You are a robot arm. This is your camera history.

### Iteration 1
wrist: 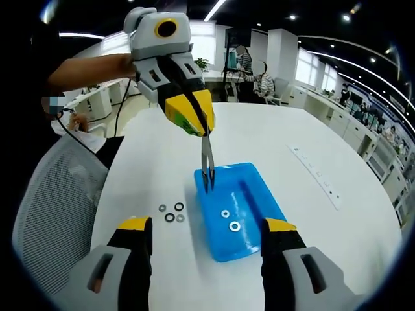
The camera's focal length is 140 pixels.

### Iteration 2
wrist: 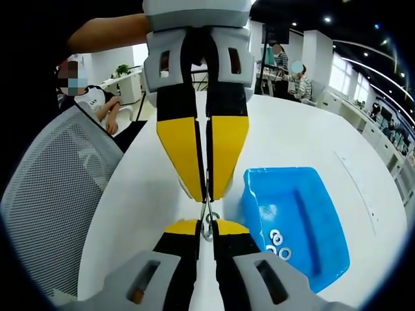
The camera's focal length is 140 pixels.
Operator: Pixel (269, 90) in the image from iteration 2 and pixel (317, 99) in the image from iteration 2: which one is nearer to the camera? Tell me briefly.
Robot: Pixel (317, 99) in the image from iteration 2, it seems.
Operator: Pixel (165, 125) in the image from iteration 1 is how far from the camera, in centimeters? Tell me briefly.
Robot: I'd say 50.3 centimeters.
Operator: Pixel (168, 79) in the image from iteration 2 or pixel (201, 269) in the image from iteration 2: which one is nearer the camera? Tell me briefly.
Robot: pixel (168, 79) in the image from iteration 2
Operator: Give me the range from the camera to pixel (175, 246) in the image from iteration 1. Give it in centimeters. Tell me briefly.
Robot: 18.8 centimeters, roughly.
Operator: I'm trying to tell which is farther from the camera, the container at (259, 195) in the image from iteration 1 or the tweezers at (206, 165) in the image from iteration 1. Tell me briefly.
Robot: The container, I'd say.
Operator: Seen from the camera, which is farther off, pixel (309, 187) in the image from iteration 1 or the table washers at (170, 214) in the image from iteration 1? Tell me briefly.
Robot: The farther one is pixel (309, 187) in the image from iteration 1.
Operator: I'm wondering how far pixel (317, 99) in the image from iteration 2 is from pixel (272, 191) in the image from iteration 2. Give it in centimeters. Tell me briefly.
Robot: Around 222.8 centimeters, point to point.
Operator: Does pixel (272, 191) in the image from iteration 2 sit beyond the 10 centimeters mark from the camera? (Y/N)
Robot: Y.
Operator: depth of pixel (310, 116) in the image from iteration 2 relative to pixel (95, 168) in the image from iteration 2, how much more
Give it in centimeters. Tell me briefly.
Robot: Just about 26.9 centimeters.
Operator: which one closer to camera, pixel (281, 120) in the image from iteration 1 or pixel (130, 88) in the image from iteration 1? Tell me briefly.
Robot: Pixel (281, 120) in the image from iteration 1, by the look of it.
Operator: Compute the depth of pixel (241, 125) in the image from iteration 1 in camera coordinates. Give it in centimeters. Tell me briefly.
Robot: Roughly 52.4 centimeters.
